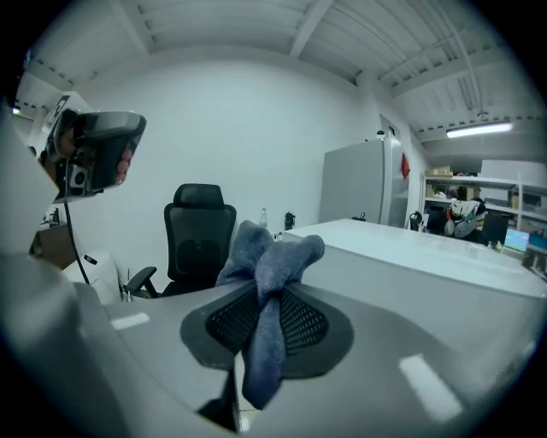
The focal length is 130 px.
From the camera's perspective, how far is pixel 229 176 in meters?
0.944

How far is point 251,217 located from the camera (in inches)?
40.66

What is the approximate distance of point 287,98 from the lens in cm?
93.3

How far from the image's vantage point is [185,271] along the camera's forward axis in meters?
0.792

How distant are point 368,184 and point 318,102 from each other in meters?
1.027

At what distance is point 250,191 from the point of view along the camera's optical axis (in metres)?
0.999

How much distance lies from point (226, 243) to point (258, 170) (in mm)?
609

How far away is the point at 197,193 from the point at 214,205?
14.9cm

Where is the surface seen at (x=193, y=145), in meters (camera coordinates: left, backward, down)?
(0.621, -0.836, -0.568)

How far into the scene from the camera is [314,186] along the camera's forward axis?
3.663ft

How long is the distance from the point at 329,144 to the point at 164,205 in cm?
156.0

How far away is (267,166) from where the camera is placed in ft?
3.272

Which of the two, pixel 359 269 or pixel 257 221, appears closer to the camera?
pixel 359 269

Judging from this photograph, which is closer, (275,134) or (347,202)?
(347,202)

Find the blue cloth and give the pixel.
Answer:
(272, 252)

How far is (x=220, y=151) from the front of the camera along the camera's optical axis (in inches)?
35.35

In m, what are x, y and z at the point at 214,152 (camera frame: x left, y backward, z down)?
(0.450, -0.889, -0.503)

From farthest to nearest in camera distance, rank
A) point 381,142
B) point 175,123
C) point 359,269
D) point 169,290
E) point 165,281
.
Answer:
1. point 165,281
2. point 175,123
3. point 169,290
4. point 381,142
5. point 359,269
